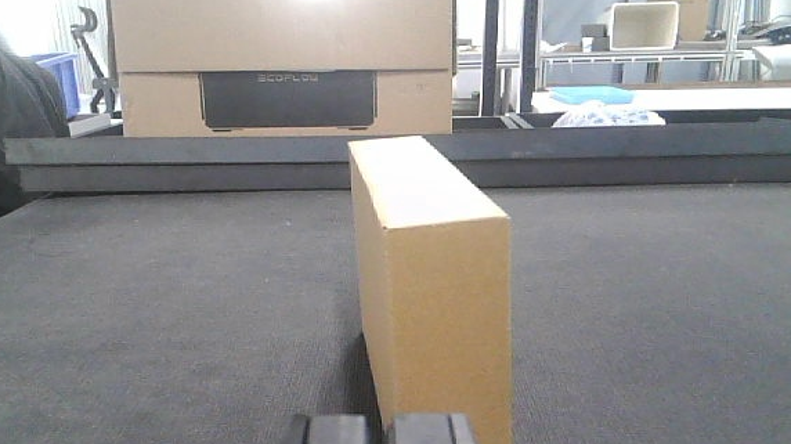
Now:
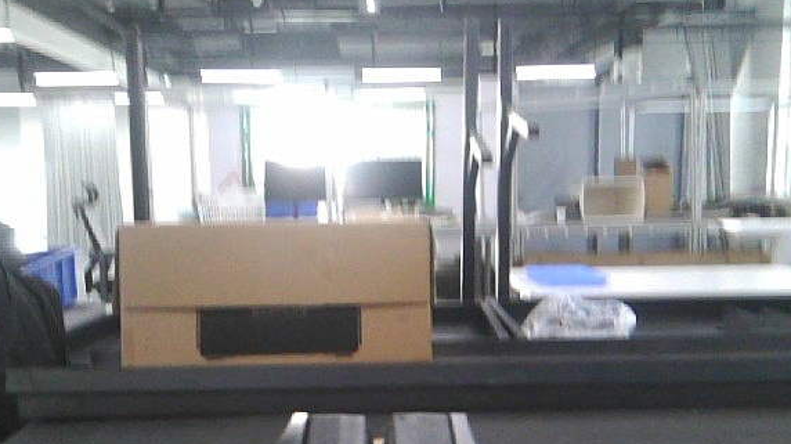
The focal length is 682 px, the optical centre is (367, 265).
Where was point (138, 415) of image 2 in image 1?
[145, 189]
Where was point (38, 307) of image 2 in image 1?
[34, 91]
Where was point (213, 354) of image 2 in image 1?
[220, 127]
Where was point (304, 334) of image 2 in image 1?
[316, 103]
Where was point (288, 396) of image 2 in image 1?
[300, 169]
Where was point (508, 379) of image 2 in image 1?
[533, 152]
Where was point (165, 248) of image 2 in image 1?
[160, 2]
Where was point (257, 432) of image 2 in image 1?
[267, 204]
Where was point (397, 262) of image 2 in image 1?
[417, 20]
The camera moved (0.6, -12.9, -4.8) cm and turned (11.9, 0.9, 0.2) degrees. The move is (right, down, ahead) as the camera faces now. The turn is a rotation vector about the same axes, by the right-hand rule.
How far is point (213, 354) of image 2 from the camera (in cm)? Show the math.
Same point in image 1: (220, 127)
Lens distortion: small
Without the rotation = (220, 127) rotated by (-11.9, -0.9, -0.2) degrees = (212, 271)
Disparity in y = 271 − 354 = -83 px
Pixels from centre = 271 − 265 = 6 px
Depth = (focal length × move down − pixels from centre × move ahead) ÷ disparity = (682 × (-12.9) − 6 × (-4.8)) ÷ (-83) = (-8797.8 − (-28.8)) ÷ (-83) = -8769 ÷ (-83) = 105.7 cm
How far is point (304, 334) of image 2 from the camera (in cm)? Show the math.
Same point in image 1: (316, 103)
Lens distortion: small
Without the rotation = (316, 103) rotated by (-11.9, -0.9, -0.2) degrees = (306, 248)
Disparity in y = 248 − 334 = -86 px
Pixels from centre = 248 − 265 = -17 px
Depth = (focal length × move down − pixels from centre × move ahead) ÷ disparity = (682 × (-12.9) − (-17) × (-4.8)) ÷ (-86) = (-8797.8 − 81.6) ÷ (-86) = -8879.4 ÷ (-86) = 103.2 cm
